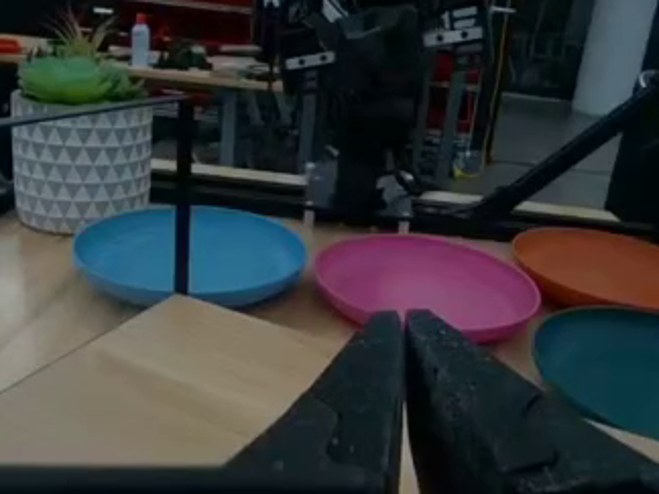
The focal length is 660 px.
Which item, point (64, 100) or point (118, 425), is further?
point (64, 100)

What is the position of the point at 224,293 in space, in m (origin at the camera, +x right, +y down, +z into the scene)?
(-0.079, 0.036, 0.508)

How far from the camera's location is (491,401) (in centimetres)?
7.2

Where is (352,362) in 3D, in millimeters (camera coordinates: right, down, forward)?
(3, 15, 83)

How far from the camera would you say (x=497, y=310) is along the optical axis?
595mm

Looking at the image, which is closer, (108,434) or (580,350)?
(108,434)

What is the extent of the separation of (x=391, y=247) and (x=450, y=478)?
0.60m

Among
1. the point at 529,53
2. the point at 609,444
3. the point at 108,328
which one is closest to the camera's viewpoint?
the point at 609,444

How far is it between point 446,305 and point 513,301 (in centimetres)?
6.1

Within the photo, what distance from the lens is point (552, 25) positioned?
170.70 inches

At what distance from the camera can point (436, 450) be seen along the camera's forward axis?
3.36 inches

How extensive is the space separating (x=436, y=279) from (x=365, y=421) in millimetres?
588

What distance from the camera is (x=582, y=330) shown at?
0.55 metres

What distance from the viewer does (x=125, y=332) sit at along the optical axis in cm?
40.1

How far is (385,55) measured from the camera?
55.3cm

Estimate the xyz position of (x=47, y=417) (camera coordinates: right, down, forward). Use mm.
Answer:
(-135, 82, 322)

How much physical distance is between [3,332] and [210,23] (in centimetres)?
313.9

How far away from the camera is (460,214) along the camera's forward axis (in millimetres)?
805

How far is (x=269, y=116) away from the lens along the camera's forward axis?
298.9 cm

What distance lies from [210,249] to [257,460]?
22.84 inches

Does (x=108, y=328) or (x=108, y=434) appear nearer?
(x=108, y=434)

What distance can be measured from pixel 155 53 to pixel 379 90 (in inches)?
100.15

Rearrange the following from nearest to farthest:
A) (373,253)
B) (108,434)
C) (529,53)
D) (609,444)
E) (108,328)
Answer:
(609,444), (108,434), (108,328), (373,253), (529,53)
